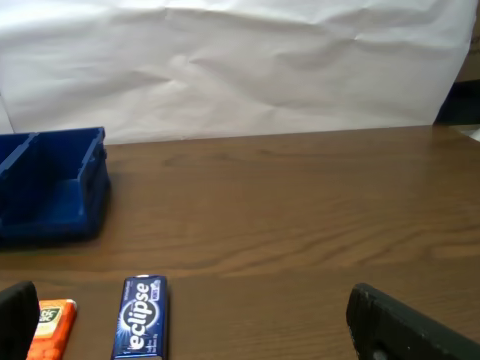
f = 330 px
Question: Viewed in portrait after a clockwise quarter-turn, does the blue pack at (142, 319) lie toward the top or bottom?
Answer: top

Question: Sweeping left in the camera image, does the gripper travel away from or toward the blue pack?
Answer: toward

